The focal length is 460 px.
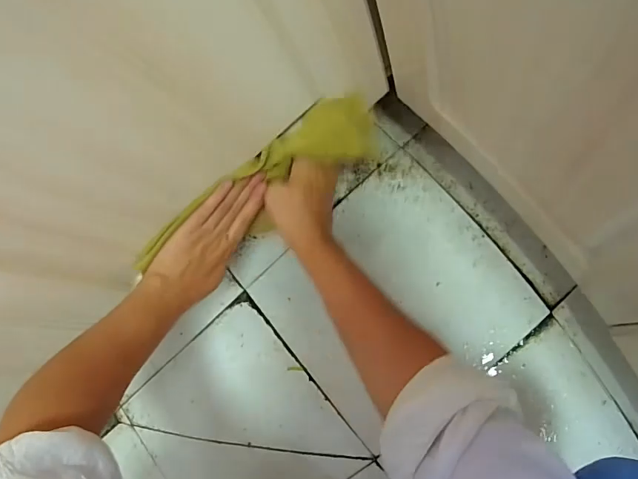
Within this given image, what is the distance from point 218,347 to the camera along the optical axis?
25.22 inches

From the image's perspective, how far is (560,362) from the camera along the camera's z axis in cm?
51.6

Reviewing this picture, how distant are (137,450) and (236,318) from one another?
0.29 metres

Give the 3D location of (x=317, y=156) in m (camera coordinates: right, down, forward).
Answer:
(-0.001, -0.083, 0.448)

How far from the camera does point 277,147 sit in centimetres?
44.0

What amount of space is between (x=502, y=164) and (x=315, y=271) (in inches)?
8.11

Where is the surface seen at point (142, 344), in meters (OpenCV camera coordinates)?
(-0.146, 0.086, 0.352)

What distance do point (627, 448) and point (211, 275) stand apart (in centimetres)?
58.9

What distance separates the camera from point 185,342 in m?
0.66

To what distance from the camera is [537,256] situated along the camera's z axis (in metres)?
0.55

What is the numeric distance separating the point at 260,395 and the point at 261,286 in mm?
155

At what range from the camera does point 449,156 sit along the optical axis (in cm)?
60.8

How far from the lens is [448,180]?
1.976 ft

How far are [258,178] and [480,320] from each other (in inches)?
13.16

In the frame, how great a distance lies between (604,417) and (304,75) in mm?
557

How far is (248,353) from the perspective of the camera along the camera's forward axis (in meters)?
0.63

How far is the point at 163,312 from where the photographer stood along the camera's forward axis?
378 mm

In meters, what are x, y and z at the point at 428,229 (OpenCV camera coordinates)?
(0.147, -0.015, 0.600)
